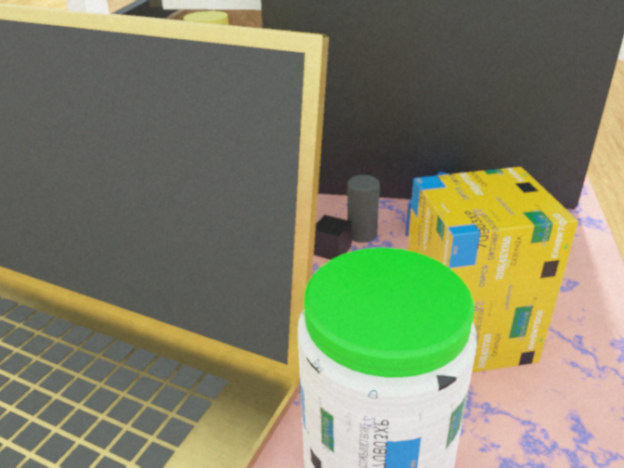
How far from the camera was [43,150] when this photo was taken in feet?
1.308

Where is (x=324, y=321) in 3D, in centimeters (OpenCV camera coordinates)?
(0.5, 3.7, 24.0)

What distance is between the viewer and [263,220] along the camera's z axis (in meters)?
0.339

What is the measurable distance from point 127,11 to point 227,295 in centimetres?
37.0

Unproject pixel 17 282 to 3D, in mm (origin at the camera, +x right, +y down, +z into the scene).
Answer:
(-239, 40, 461)

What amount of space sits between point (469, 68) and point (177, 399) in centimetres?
35.9

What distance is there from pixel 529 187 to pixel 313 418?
20.2 cm

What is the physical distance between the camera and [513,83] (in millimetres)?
497

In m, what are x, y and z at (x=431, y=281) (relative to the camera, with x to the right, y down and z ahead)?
(0.054, 0.022, 0.260)

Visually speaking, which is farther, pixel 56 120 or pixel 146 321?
pixel 146 321

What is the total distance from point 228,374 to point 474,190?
7.76 inches

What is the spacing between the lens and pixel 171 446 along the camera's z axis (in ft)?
1.080

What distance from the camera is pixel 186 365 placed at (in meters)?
0.380

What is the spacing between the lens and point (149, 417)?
0.345 metres

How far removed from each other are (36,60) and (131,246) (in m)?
0.136

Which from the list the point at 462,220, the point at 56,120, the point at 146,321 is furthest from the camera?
the point at 146,321

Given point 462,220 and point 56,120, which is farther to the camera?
point 56,120

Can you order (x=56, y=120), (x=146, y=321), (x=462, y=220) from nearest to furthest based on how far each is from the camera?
(x=462, y=220) < (x=56, y=120) < (x=146, y=321)

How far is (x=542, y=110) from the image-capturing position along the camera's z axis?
506 mm

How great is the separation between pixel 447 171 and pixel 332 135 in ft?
0.379

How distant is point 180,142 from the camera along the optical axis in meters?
0.345

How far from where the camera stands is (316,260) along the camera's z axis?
19.57 inches
